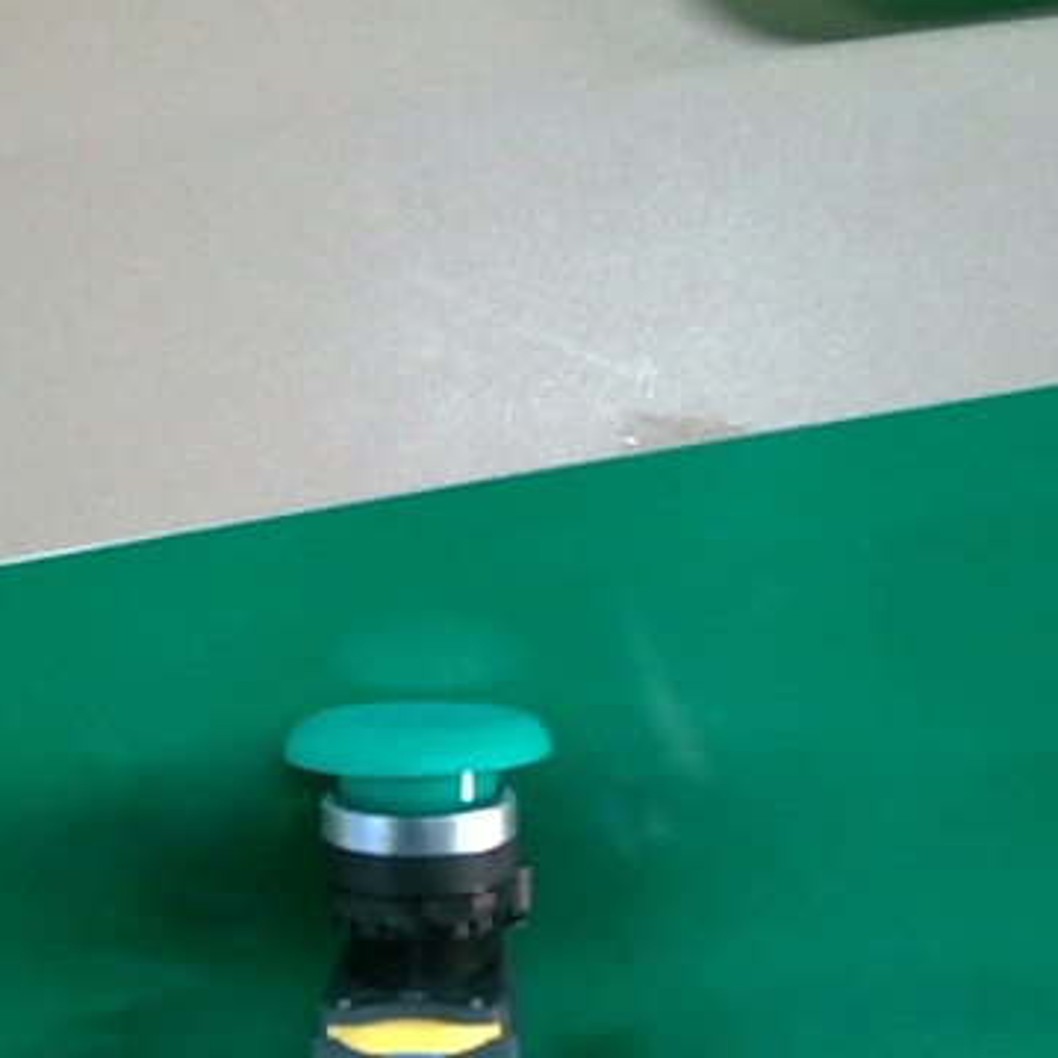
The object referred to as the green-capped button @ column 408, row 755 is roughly 3.9 cm long.
